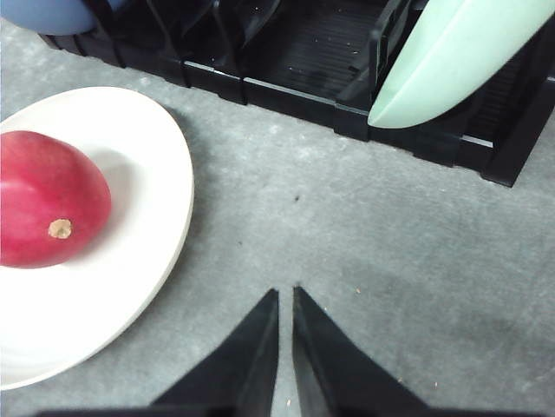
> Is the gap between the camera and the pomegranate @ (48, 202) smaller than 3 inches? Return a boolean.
False
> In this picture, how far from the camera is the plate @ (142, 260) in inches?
~9.4 inches
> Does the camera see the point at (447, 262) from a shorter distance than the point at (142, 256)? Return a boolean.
True
